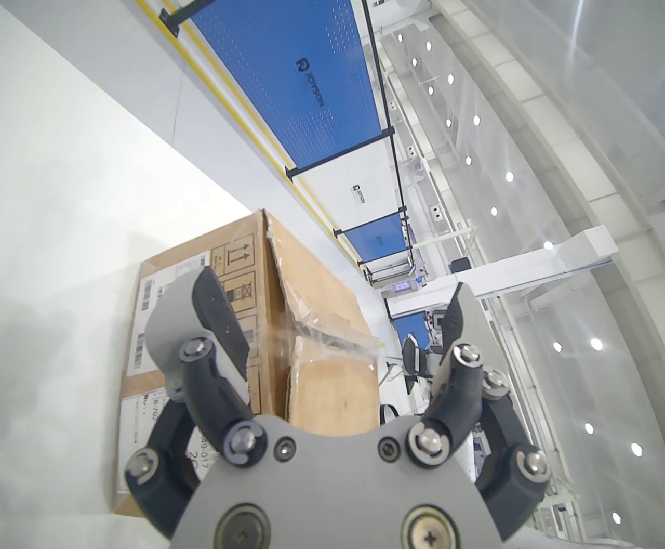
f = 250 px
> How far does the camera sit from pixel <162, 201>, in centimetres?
32.3 cm.
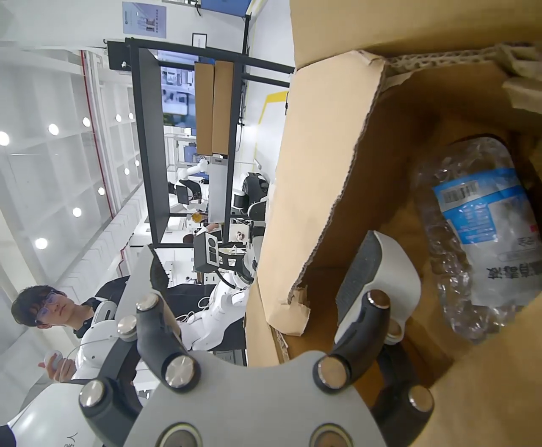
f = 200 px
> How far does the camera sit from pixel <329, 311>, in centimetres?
24.1 cm.
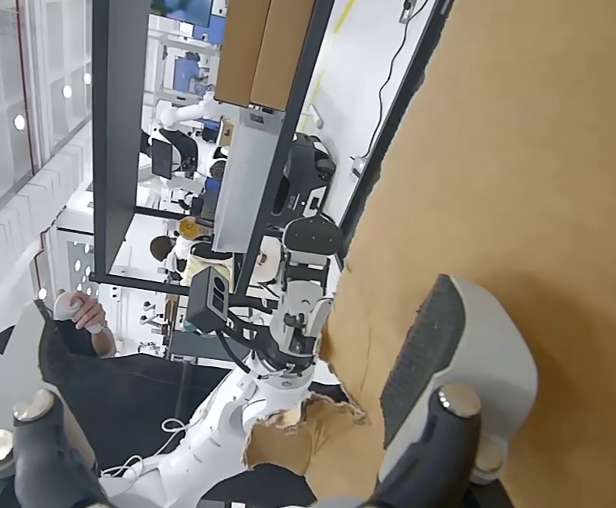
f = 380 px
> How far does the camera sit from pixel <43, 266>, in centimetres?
429.8 cm.
